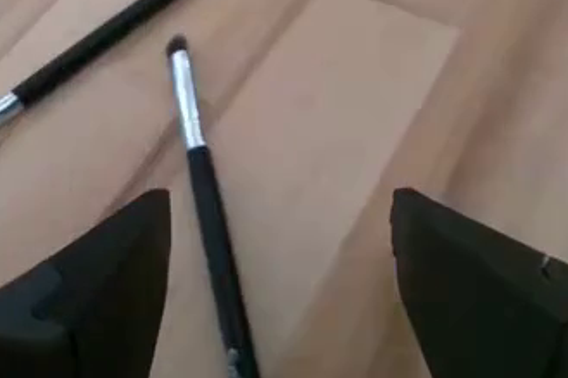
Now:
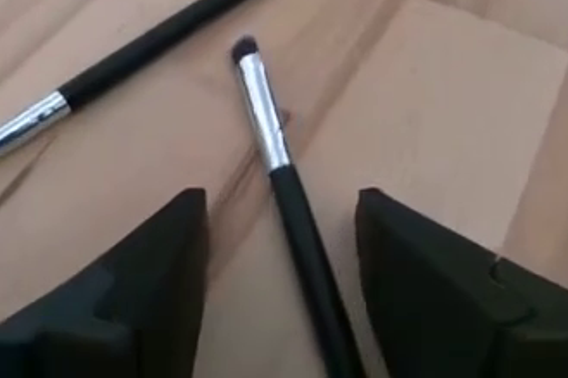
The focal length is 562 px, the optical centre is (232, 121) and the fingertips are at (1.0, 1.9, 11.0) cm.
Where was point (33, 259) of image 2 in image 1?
out of view
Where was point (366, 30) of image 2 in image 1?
[277, 22]
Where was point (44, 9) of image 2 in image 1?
[11, 18]
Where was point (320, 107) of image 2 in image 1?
[229, 96]
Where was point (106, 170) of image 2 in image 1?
[48, 156]
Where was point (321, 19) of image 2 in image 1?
[241, 14]
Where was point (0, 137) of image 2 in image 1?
out of view
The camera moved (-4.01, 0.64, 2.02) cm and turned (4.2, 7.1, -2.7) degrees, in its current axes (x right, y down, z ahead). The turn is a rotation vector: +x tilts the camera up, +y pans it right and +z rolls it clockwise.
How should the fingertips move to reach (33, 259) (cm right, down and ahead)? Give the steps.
Same point in image 1: out of view, so can't triangulate
Depth ≈ 11.0 cm
Right of the camera = (x − centre x) × depth ÷ focal length = (33 − 232) × 11.0 ÷ 562 = -3.9 cm
Down from the camera = (y − centre y) × depth ÷ focal length = (259 − 121) × 11.0 ÷ 562 = 2.7 cm
From the fingertips = (right, down, depth) − fingertips = (-3.9, 2.7, 11.0) − (1.0, 1.9, 11.0) = (-4.9, 0.8, 0.0) cm
Between the fingers? maybe
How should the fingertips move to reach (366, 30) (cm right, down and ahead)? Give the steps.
Same point in image 1: (277, 22)
Lens distortion: small
Corrected for the turn = (277, 22) rotated by (-4.2, -7.1, 2.7) degrees = (211, 65)
Disparity in x = 211 − 366 = -155 px
Pixels from centre = 211 − 232 = -21 px
Depth = (focal length × move right − pixels from centre × move ahead) ÷ disparity = (562 × (-4.01) − (-21) × 2.02) ÷ (-155) = (-2253.62 − (-42.42)) ÷ (-155) = -2211.2 ÷ (-155) = 14.3 cm
Right of the camera = (x − centre x) × depth ÷ focal length = (366 − 232) × 14.3 ÷ 562 = 3.4 cm
Down from the camera = (y − centre y) × depth ÷ focal length = (30 − 121) × 14.3 ÷ 562 = -2.3 cm
From the fingertips = (right, down, depth) − fingertips = (3.4, -2.3, 14.3) − (1.0, 1.9, 11.0) = (2.4, -4.2, 3.3) cm
Between the fingers? no
